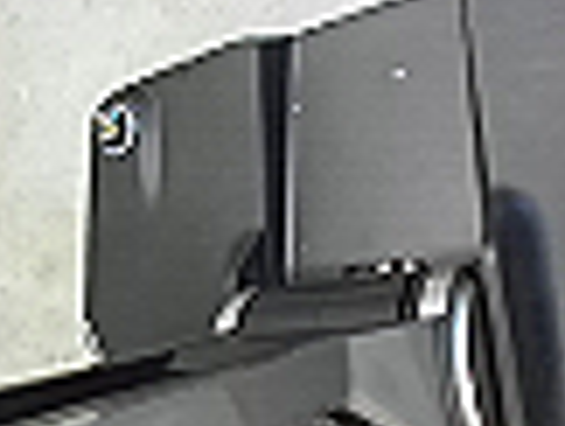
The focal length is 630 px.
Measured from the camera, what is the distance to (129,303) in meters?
0.630

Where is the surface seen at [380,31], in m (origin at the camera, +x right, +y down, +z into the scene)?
(0.089, -0.165, 0.564)

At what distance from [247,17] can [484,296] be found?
24.39 inches

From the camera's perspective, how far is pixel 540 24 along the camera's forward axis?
0.430 m

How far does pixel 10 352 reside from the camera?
1.131m

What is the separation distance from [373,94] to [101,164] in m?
0.301

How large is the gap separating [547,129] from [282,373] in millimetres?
262

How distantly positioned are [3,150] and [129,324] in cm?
73.0

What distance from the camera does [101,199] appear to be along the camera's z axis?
2.200ft

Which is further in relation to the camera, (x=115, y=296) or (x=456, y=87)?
(x=115, y=296)

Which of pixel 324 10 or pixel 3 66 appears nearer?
pixel 324 10

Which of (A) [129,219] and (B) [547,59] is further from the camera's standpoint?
(A) [129,219]

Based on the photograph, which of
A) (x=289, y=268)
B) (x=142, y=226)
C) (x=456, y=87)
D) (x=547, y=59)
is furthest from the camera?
(x=142, y=226)

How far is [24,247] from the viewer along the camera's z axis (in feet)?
3.450

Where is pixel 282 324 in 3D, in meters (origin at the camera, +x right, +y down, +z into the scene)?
(0.000, 0.073, 0.412)

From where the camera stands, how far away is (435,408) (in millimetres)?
342

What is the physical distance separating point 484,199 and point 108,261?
0.388m

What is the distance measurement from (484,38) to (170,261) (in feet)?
1.123

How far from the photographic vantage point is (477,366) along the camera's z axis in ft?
1.199

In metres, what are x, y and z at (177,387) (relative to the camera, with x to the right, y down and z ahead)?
(-0.038, 0.064, 0.236)

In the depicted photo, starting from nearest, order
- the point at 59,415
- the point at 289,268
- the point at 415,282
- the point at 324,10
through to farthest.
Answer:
1. the point at 59,415
2. the point at 415,282
3. the point at 289,268
4. the point at 324,10

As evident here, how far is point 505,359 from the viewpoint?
380mm

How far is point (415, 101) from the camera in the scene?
20.65 inches
